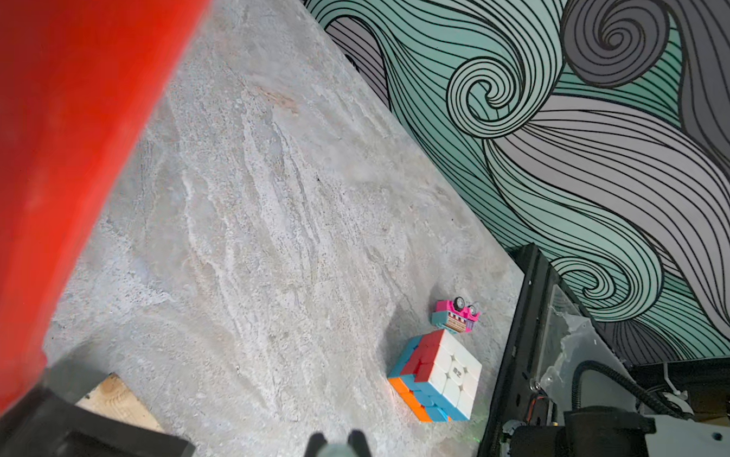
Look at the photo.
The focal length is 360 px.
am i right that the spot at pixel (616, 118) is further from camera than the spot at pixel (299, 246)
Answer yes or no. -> Yes
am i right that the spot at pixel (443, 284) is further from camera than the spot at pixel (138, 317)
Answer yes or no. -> Yes
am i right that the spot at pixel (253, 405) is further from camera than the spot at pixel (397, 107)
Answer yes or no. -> No
